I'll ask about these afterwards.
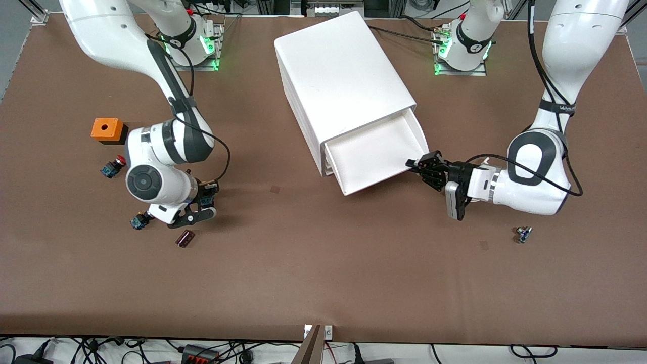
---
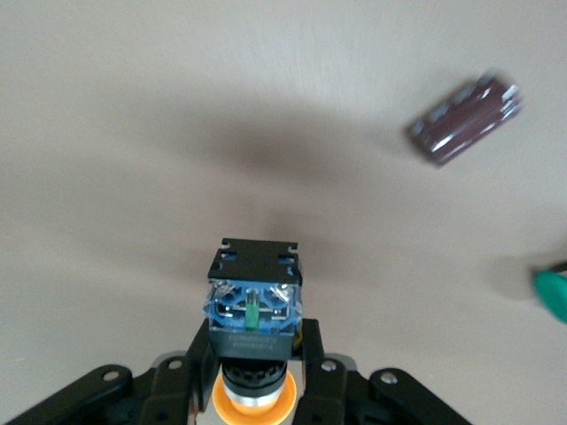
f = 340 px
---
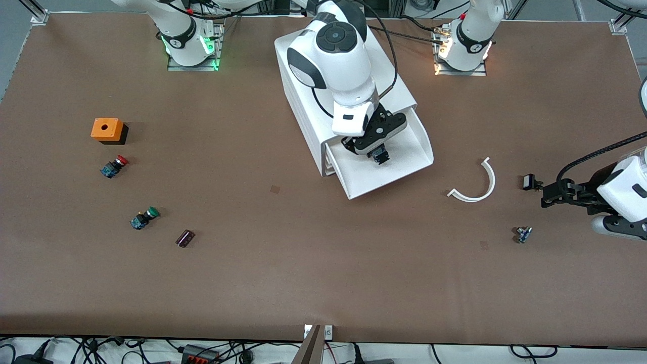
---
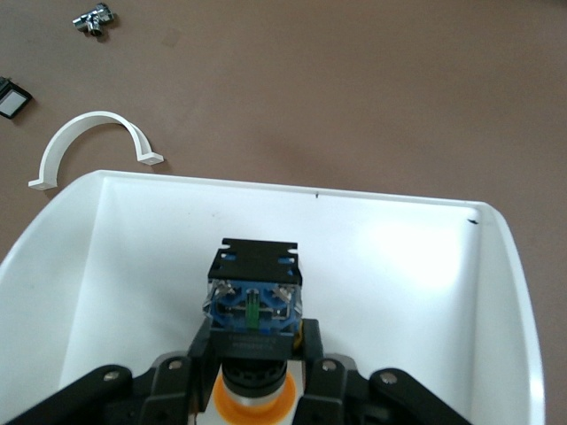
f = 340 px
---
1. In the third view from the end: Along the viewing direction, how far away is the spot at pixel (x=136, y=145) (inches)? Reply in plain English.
The depth is 8.6 inches.
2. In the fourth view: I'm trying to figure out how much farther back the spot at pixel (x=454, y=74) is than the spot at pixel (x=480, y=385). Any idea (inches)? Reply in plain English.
The spot at pixel (x=454, y=74) sits 10.0 inches further back.
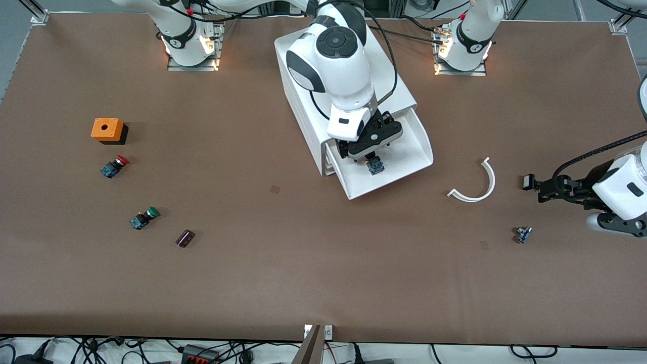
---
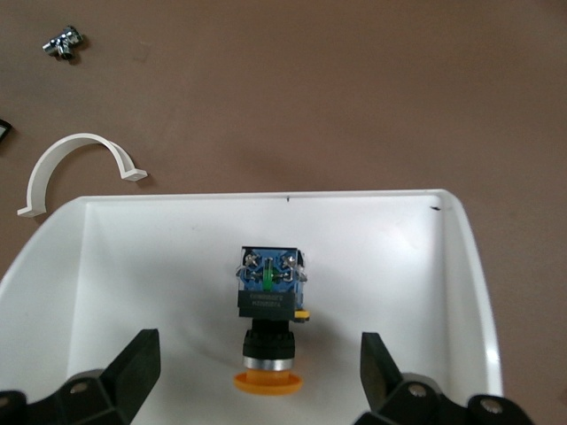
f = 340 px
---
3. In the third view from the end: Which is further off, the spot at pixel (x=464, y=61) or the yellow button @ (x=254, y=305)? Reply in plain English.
The spot at pixel (x=464, y=61) is farther.
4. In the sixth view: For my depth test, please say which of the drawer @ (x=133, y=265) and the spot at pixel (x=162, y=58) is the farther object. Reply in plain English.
The spot at pixel (x=162, y=58).
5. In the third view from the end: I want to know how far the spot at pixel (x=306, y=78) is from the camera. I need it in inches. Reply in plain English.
It's roughly 18.1 inches from the lens.
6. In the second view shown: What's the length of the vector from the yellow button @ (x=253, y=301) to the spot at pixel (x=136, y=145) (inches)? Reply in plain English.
They're about 5.7 inches apart.
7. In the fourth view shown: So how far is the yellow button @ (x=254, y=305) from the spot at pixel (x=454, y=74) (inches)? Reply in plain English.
Best guess: 16.7 inches.
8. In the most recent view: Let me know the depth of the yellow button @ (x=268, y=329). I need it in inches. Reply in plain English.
Somewhere near 7.6 inches.
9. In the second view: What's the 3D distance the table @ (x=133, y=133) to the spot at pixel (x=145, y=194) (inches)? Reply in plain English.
About 1.6 inches, straight-line.
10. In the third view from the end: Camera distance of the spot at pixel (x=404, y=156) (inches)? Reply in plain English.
It's roughly 16.5 inches from the lens.
